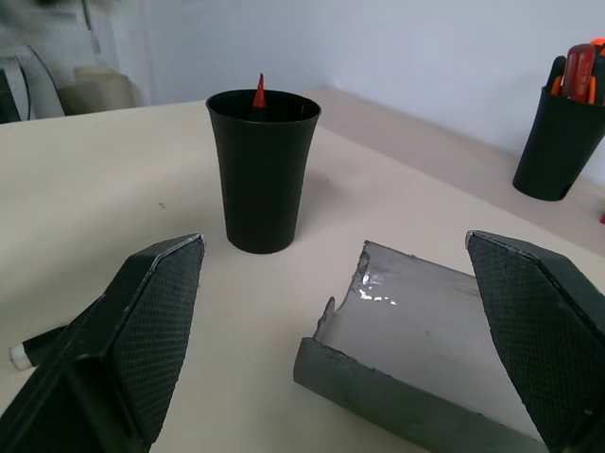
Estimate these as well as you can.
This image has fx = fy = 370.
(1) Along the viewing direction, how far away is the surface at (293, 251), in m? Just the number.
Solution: 0.316
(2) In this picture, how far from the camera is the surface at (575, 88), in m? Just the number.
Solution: 0.393
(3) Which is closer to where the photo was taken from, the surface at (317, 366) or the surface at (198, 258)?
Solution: surface at (198, 258)
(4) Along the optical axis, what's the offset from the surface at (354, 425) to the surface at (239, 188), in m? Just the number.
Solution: 0.080
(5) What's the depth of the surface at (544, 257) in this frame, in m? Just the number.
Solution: 0.074
